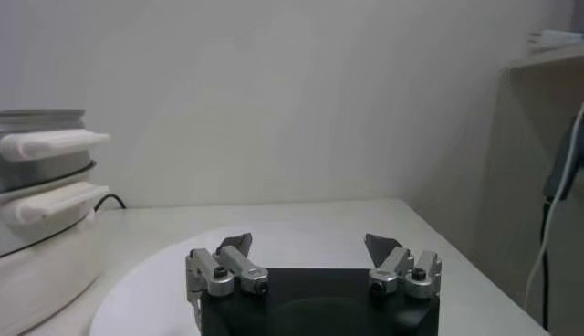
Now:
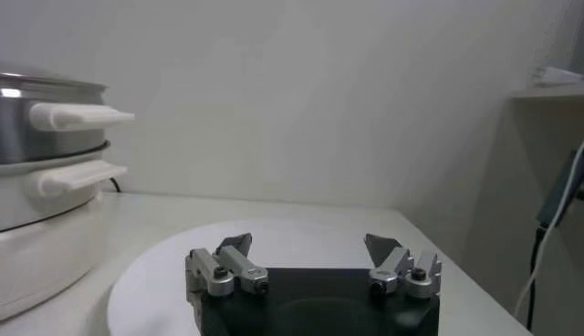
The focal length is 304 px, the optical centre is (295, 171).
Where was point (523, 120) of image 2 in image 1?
[523, 90]
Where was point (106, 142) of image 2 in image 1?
[92, 163]
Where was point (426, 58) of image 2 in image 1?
[412, 39]
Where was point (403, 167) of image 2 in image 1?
[401, 153]
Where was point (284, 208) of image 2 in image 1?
[283, 207]
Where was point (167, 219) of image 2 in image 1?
[167, 230]
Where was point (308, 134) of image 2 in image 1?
[300, 131]
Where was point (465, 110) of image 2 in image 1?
[460, 87]
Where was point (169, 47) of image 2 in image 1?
[153, 62]
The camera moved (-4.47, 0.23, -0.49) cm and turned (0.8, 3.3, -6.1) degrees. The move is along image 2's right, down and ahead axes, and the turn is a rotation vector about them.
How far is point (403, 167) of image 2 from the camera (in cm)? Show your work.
Match in image 1: (401, 153)
Lens distortion: small
With the camera's turn undone = (401, 153) rotated by (-0.8, -3.3, 6.1) degrees = (383, 168)
Disparity in x = 383 - 403 = -20 px
Pixels from centre = 383 - 295 = 88 px
Depth = (focal length * move right - pixels from centre * move ahead) / disparity = (304 * (-4.47) - 88 * (-0.49)) / (-20) = (-1358.88 - (-43.12)) / (-20) = -1315.76 / (-20) = 65.8 cm
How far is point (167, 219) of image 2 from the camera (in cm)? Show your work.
Match in image 1: (167, 230)
Lens distortion: small
With the camera's turn undone = (167, 230) rotated by (-0.8, -3.3, 6.1) degrees = (140, 221)
Disparity in x = 140 - 167 = -27 px
Pixels from centre = 140 - 295 = -155 px
Depth = (focal length * move right - pixels from centre * move ahead) / disparity = (304 * (-4.47) - (-155) * (-0.49)) / (-27) = (-1358.88 - 75.95) / (-27) = -1434.83 / (-27) = 53.1 cm
